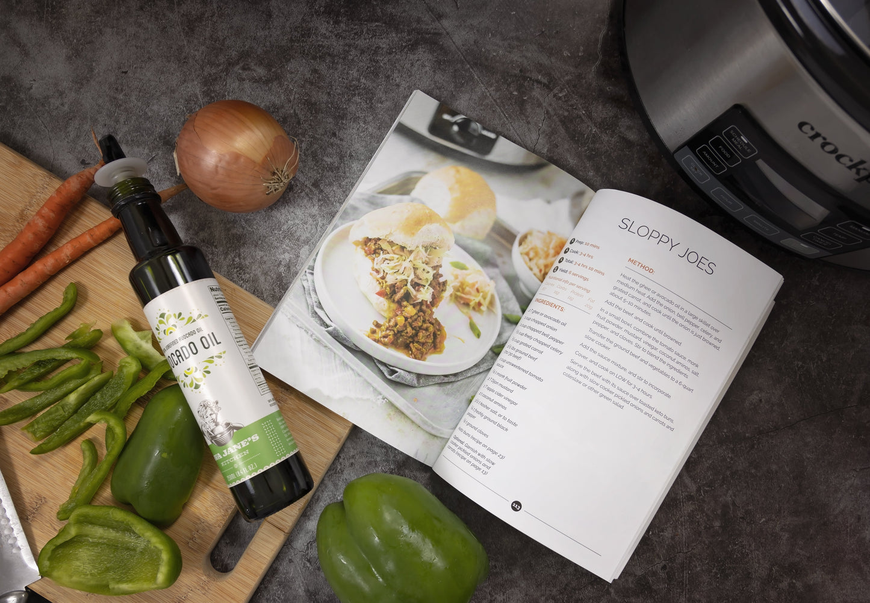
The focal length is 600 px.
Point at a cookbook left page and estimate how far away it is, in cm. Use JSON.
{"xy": [422, 277], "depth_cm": 44.4}
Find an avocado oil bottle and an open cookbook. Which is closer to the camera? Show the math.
Avocado oil bottle: pixel (205, 347), depth: about 36.5 cm
Open cookbook: pixel (518, 331), depth: about 43.5 cm
Depths: 36.5 < 43.5
Closer: avocado oil bottle
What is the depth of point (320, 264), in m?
0.44
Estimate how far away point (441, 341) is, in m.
0.44
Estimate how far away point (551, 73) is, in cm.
46.9
